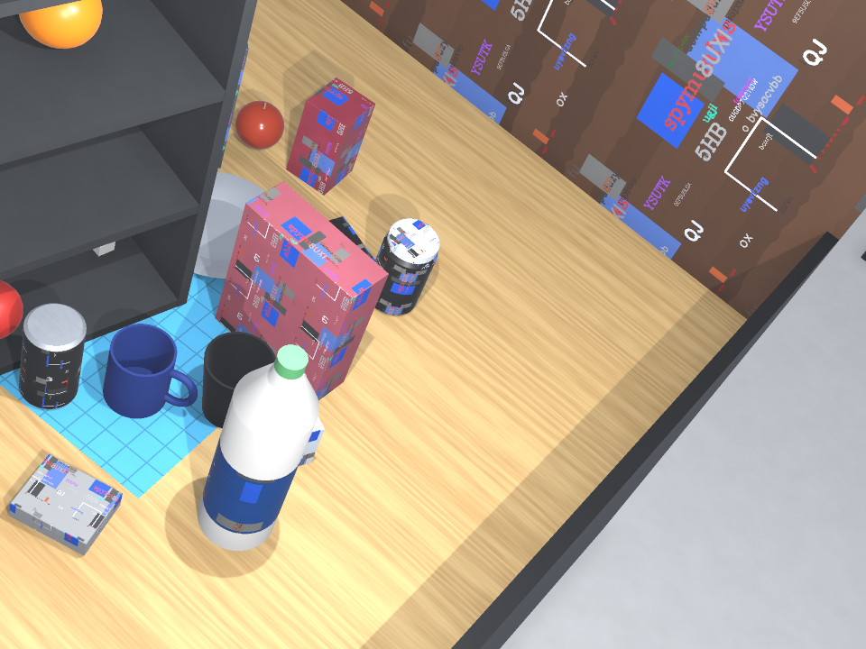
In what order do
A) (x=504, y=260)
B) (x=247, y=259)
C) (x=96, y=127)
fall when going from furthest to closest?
(x=504, y=260), (x=247, y=259), (x=96, y=127)

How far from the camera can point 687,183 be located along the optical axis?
1.822 m

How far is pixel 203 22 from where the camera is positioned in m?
1.290

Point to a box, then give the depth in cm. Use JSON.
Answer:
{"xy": [329, 135], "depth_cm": 170.0}

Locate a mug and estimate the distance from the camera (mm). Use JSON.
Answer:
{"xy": [143, 359], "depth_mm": 1490}

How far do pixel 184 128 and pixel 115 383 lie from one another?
0.983 ft

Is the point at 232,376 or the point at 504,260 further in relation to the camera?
the point at 504,260

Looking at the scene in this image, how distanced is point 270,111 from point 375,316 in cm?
34.0

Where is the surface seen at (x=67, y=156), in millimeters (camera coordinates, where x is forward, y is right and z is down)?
(1422, -417, -192)

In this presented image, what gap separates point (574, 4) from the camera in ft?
5.864

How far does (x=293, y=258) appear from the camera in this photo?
4.646 ft

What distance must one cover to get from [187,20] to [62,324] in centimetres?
35.6

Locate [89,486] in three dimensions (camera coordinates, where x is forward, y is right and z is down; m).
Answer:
(1.360, -0.374, 0.177)

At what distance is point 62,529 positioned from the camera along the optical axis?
132.0 centimetres

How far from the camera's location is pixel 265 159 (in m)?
1.785

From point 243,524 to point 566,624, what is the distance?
3.325 ft

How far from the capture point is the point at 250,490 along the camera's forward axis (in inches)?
51.04

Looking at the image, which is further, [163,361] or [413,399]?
[413,399]

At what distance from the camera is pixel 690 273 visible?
6.240 ft
